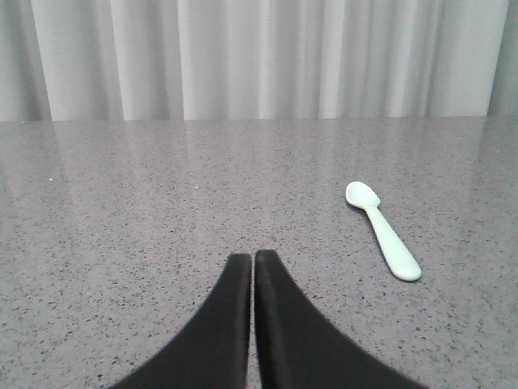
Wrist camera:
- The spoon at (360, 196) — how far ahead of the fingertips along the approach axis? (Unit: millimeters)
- 276 mm
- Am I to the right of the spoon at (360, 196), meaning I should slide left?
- no
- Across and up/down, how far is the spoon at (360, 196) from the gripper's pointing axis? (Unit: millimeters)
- 119 mm to the right and 99 mm down
